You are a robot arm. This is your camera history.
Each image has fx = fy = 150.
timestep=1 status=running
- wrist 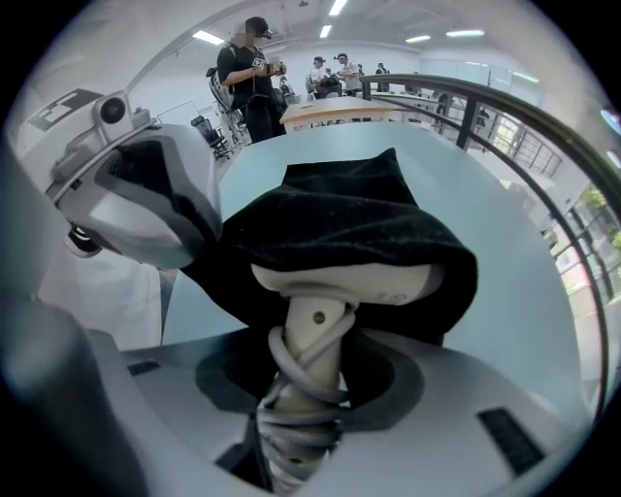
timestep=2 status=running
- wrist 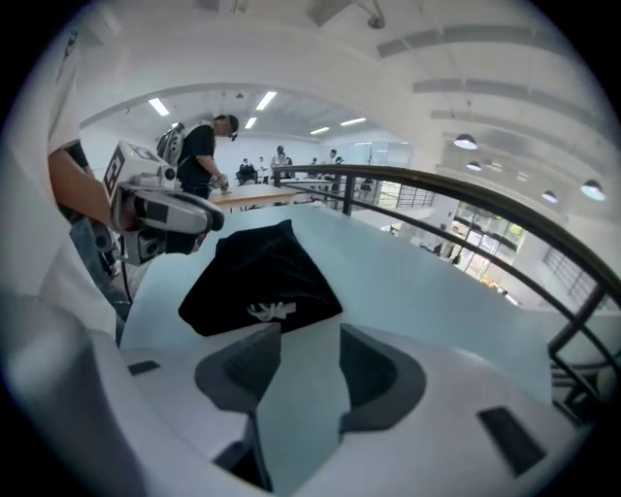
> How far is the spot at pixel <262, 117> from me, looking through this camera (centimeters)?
478.5 cm.
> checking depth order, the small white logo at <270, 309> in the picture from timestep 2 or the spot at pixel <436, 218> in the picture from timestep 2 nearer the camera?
The small white logo at <270, 309> in the picture from timestep 2.
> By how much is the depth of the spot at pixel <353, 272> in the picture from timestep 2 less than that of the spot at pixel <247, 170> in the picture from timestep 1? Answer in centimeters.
6.0 cm.
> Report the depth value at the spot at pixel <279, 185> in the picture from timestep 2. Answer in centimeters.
205.7 cm.
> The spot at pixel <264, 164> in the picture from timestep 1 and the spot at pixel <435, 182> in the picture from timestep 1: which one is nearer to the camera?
The spot at pixel <435, 182> in the picture from timestep 1.
